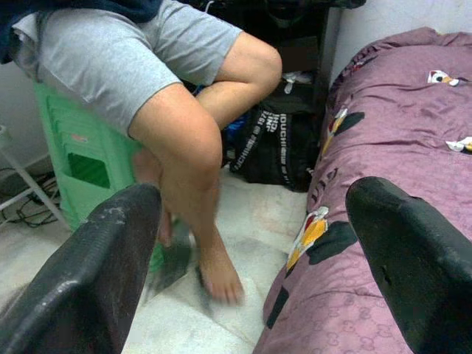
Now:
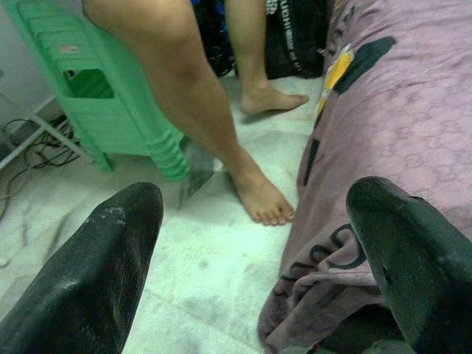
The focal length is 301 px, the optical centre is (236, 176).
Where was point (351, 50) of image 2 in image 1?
[326, 220]
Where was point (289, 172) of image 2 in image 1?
[258, 288]
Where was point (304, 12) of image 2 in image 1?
[299, 136]
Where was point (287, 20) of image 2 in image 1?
[283, 139]
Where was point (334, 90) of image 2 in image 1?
[306, 253]
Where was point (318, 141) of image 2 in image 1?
[286, 294]
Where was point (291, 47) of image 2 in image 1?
[283, 162]
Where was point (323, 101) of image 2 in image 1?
[297, 255]
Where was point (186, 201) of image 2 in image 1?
[152, 298]
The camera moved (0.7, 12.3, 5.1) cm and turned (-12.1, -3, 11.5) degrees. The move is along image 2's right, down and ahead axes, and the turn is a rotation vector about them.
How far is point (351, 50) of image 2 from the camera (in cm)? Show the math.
Match in image 1: (326, 220)
Lens distortion: small
With the camera's turn undone = (326, 220) rotated by (12.1, 3, -11.5) degrees = (344, 136)
Parallax in y = 136 − 50 = 86 px
Pixels from centre = 136 − 176 = -40 px
Depth = (focal length × move down − pixels from centre × move ahead) ÷ parallax = (301 × 12.3 − (-40) × 5.1) ÷ 86 = (3702.3 − (-204)) ÷ 86 = 3906.3 ÷ 86 = 45.4 cm
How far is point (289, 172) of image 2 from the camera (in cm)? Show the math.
Match in image 1: (258, 288)
Lens distortion: small
With the camera's turn undone = (258, 288) rotated by (12.1, 3, -11.5) degrees = (287, 213)
Parallax in y = 213 − 172 = 41 px
Pixels from centre = 213 − 176 = 37 px
Depth = (focal length × move down − pixels from centre × move ahead) ÷ parallax = (301 × 12.3 − 37 × 5.1) ÷ 41 = (3702.3 − 188.7) ÷ 41 = 3513.6 ÷ 41 = 85.7 cm
